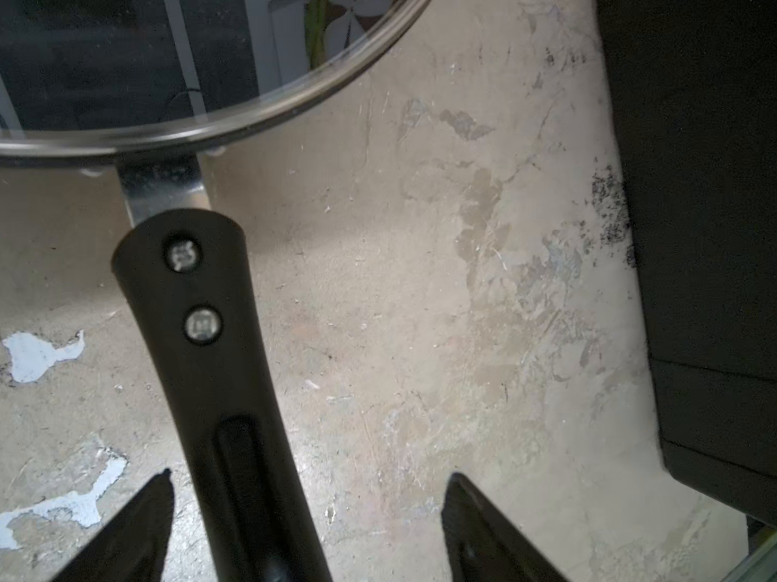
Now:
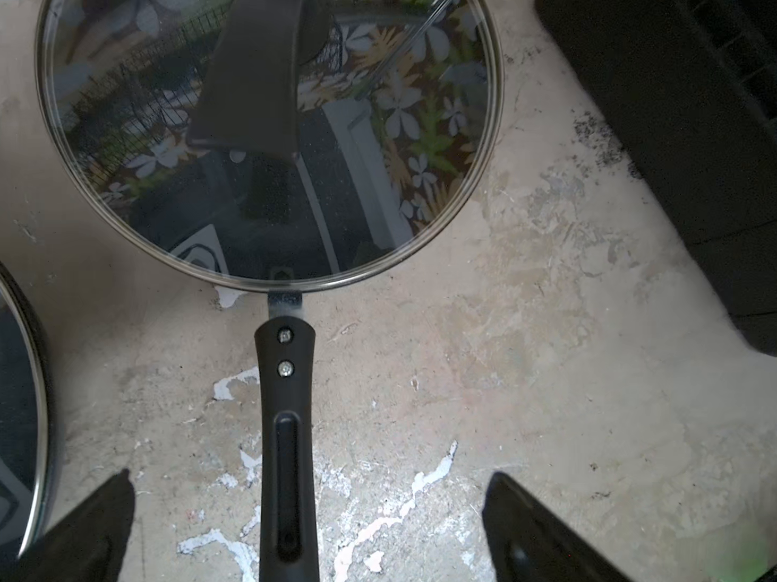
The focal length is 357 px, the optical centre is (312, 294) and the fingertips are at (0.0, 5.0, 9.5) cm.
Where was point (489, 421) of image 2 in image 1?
[411, 559]
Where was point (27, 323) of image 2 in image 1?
out of view
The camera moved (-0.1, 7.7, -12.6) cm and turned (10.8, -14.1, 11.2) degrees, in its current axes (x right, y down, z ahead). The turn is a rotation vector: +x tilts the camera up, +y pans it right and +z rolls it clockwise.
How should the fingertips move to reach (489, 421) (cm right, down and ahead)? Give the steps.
Same point in image 1: (411, 559)
Lens distortion: small
With the camera's turn undone = (411, 559) rotated by (-10.8, 14.1, -11.2) degrees = (626, 690)
Parallax in y = 690 - 421 = 269 px
Pixels from centre = 690 - 294 = 396 px
Depth = (focal length × move down - pixels from centre × move ahead) / parallax = (357 × 7.7 - 396 × (-12.6)) / 269 = (2748.9 - (-4989.6)) / 269 = 7738.5 / 269 = 28.8 cm
Right of the camera ≈ 14.3 cm
Down from the camera ≈ 9.6 cm
Offset = (right, down, depth) - fingertips = (14.3, 9.6, 28.8) - (0.0, 5.0, 9.5) = (14.3, 4.6, 19.3) cm
Between the fingers? no
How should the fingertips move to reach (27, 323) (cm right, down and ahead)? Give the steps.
Same point in image 1: out of view, so can't triangulate
Depth ≈ 19.9 cm
Right of the camera = (x - centre x) × depth / focal length = (27 - 312) × 19.9 / 357 = -15.9 cm
Down from the camera = (y - centre y) × depth / focal length = (323 - 294) × 19.9 / 357 = 1.6 cm
Offset = (right, down, depth) - fingertips = (-15.9, 1.6, 19.9) - (0.0, 5.0, 9.5) = (-15.9, -3.4, 10.4) cm
Between the fingers? no
